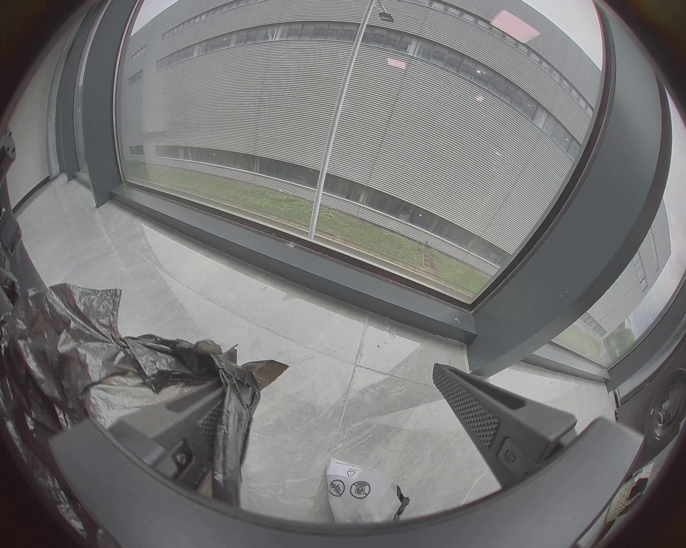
real distance the spot at pixel (172, 260) to the spot at pixel (427, 393):
61.0 centimetres
real distance the spot at pixel (460, 395) to the spot at pixel (281, 285):
36.3 centimetres
real distance the spot at pixel (301, 133) to the spot at pixel (245, 293):
31.6 centimetres
depth of the spot at pixel (281, 285):
37.9 centimetres
sensor-to-spot at pixel (301, 133) distance:
27.3 centimetres
the spot at pixel (245, 293) compared to the spot at pixel (460, 395), nearer:
the spot at pixel (460, 395)
camera proximity the spot at pixel (172, 260) vs the spot at pixel (427, 393):
the spot at pixel (427, 393)
